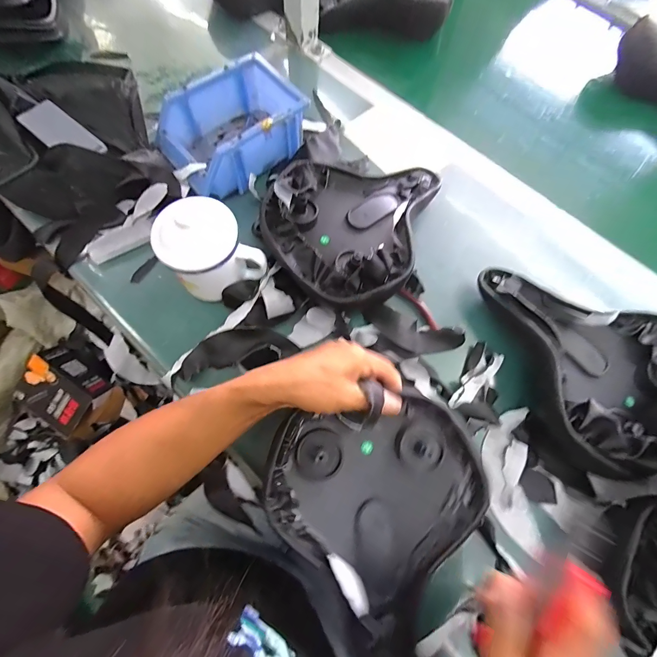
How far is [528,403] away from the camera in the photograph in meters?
0.38

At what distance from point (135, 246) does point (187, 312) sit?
0.10 metres

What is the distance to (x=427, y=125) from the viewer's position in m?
0.52

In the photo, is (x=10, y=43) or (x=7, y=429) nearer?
(x=10, y=43)

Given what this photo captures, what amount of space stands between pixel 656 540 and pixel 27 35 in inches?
40.60

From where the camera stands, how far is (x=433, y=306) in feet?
1.41

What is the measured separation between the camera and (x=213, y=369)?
383 mm

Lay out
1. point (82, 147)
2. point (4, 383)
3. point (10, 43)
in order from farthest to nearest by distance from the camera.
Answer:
point (4, 383)
point (10, 43)
point (82, 147)

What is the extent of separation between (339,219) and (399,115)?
0.26 meters

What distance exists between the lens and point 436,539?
0.28 meters

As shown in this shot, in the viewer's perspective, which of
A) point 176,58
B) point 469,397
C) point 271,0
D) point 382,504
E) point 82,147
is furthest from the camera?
point 176,58

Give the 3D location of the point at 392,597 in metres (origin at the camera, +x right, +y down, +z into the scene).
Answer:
(0.053, 0.222, 0.277)

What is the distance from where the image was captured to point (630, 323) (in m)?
0.36

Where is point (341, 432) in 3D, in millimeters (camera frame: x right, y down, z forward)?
(12, 94, 303)

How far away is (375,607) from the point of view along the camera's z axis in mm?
278

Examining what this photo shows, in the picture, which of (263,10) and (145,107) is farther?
(263,10)

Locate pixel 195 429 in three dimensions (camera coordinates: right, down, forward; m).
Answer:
(-0.110, 0.083, 0.276)

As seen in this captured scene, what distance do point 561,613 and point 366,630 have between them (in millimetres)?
154

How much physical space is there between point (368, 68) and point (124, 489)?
871 mm

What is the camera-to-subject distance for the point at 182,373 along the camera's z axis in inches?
14.52

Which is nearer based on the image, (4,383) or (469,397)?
(469,397)

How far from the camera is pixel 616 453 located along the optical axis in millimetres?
307

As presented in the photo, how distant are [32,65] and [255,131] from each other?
418mm
